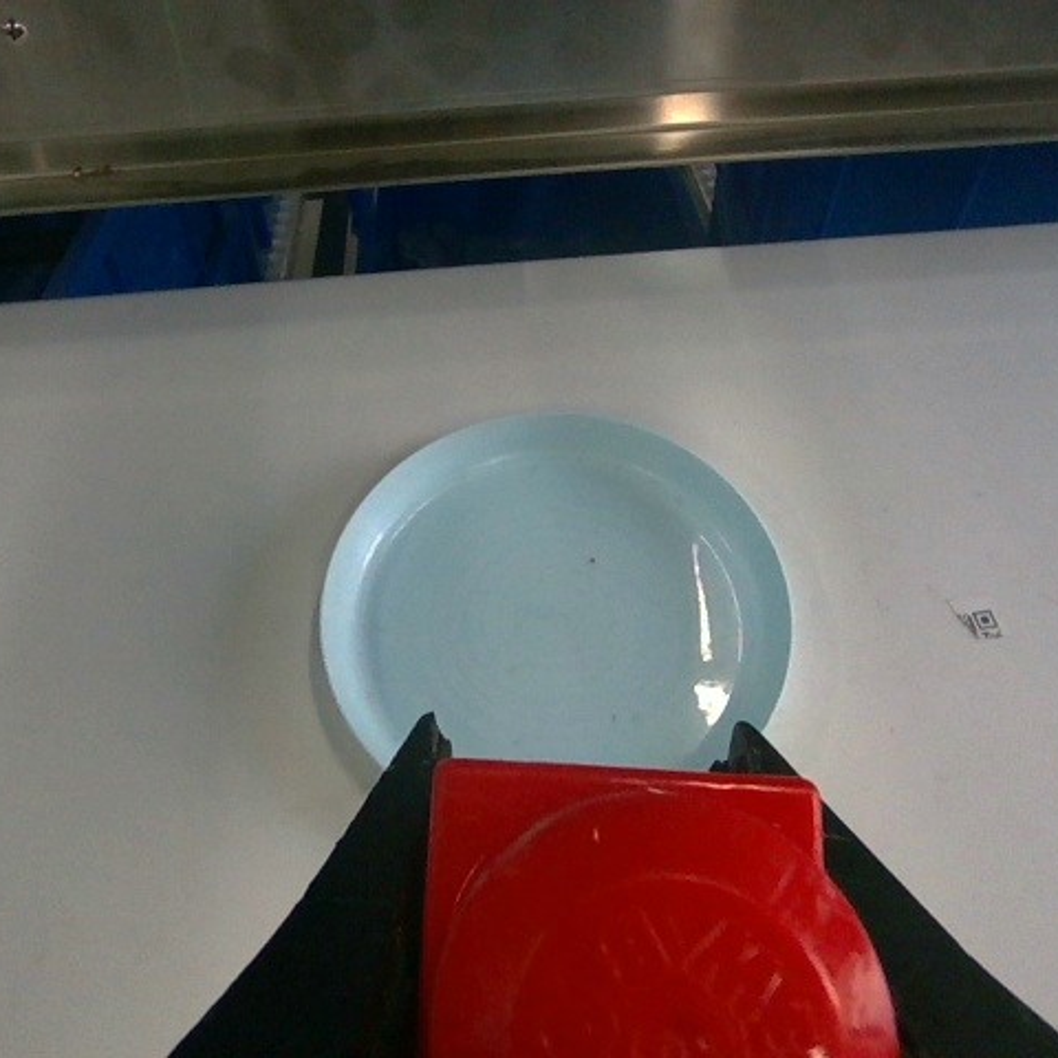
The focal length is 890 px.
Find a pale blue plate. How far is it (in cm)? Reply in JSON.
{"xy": [554, 583], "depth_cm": 36.7}
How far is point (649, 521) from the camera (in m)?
0.38
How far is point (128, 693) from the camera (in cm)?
34.8
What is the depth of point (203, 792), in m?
0.33
